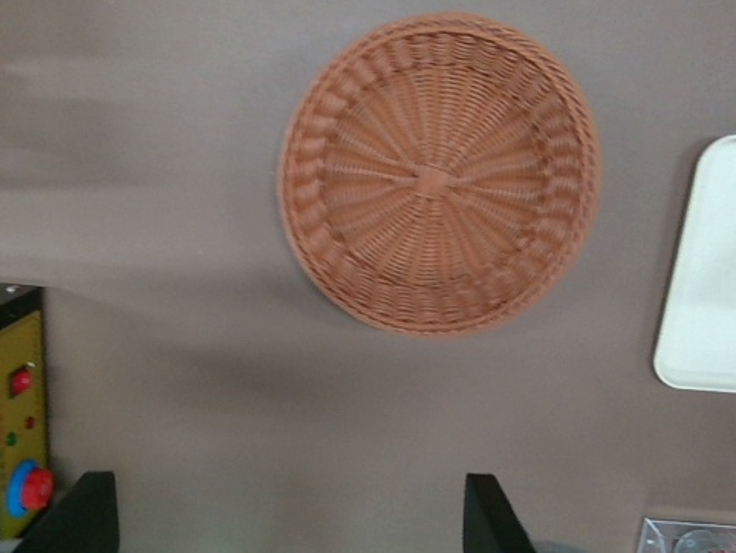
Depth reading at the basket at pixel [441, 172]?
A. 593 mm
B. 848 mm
A. 593 mm

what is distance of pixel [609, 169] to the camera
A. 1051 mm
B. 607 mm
B. 607 mm

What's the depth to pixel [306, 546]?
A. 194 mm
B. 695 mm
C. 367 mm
B. 695 mm

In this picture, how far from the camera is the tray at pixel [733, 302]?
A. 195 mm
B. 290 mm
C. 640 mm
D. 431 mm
C. 640 mm

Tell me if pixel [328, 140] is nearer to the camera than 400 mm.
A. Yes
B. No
B. No

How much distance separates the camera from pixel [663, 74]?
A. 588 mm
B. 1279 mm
A. 588 mm

